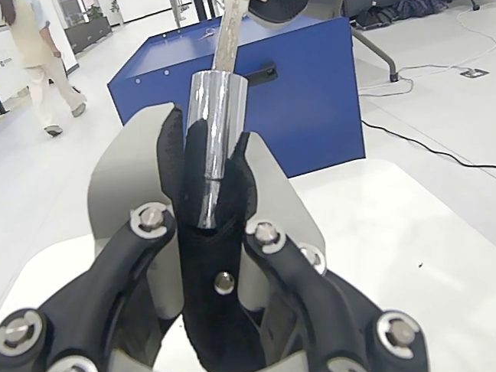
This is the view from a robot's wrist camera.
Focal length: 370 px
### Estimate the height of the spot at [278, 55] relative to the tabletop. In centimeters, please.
17.8 centimeters

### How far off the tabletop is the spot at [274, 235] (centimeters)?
25.6 centimeters

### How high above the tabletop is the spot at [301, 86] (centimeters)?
12.0 centimeters

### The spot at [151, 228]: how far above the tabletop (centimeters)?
26.6 centimeters

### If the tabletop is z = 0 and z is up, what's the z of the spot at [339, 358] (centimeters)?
25.1 centimeters

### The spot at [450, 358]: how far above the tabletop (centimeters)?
0.0 centimeters

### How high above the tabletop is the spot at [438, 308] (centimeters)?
0.0 centimeters

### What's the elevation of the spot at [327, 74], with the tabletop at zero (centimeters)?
12.7 centimeters

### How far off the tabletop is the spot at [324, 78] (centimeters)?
12.2 centimeters

